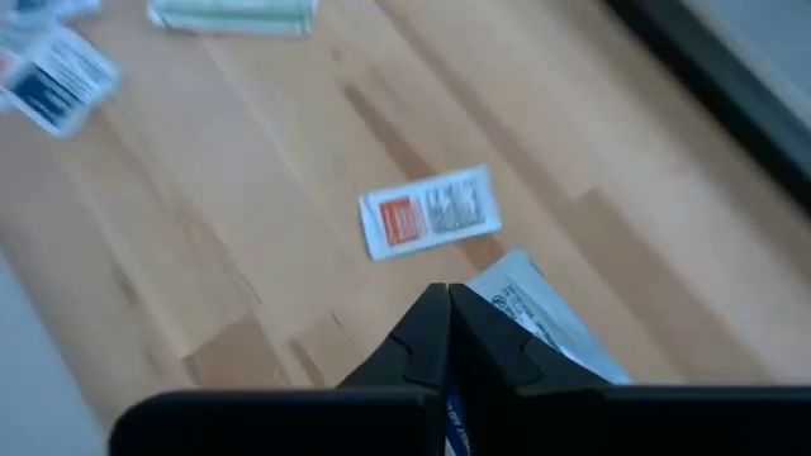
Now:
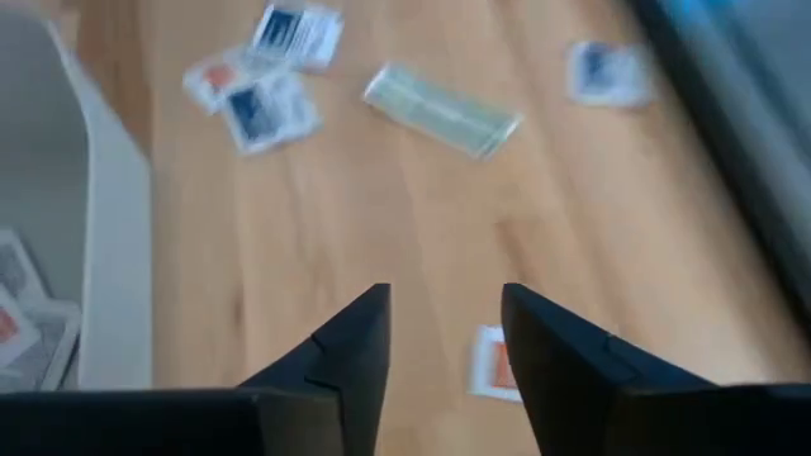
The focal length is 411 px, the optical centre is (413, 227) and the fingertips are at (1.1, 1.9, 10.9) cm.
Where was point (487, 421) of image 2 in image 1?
[402, 281]
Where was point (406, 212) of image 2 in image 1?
[247, 120]
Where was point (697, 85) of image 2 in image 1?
out of view
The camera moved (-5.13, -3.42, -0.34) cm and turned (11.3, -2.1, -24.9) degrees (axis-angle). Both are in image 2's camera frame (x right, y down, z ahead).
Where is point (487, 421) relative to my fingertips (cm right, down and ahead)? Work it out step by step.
In image 1: (402, 281)
Lens distortion: small
Without the rotation = (402, 281) rotated by (-11.3, 2.1, 24.9) degrees = (376, 357)
Shift in x = 376 - 487 = -111 px
Pixels from centre = 376 - 413 = -37 px
Depth = (focal length * move right - pixels from centre * move ahead) / shift = (411 * (-5.13) - (-37) * (-0.34)) / (-111) = (-2108.43 - 12.58) / (-111) = -2121.01 / (-111) = 19.1 cm
Right of the camera = (x - centre x) * depth / focal length = (487 - 413) * 19.1 / 411 = 3.4 cm
Down from the camera = (y - centre y) * depth / focal length = (421 - 227) * 19.1 / 411 = 9.0 cm
From the fingertips = (right, down, depth) - fingertips = (3.4, 9.0, 19.1) - (1.1, 1.9, 10.9) = (2.3, 7.1, 8.2) cm
Between the fingers? no
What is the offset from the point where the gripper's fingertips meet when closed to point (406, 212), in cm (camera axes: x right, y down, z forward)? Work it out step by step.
In image 1: (247, 120)
Lens distortion: small
Without the rotation = (247, 120) rotated by (-11.3, 2.1, 24.9) degrees = (311, 149)
Shift in x = 311 - 406 = -95 px
Pixels from centre = 311 - 413 = -102 px
Depth = (focal length * move right - pixels from centre * move ahead) / shift = (411 * (-5.13) - (-102) * (-0.34)) / (-95) = (-2108.43 - 34.68) / (-95) = -2143.11 / (-95) = 22.6 cm
Right of the camera = (x - centre x) * depth / focal length = (406 - 413) * 22.6 / 411 = -0.4 cm
Down from the camera = (y - centre y) * depth / focal length = (212 - 227) * 22.6 / 411 = -0.8 cm
From the fingertips = (right, down, depth) - fingertips = (-0.4, -0.8, 22.6) - (1.1, 1.9, 10.9) = (-1.5, -2.7, 11.7) cm
Between the fingers? no
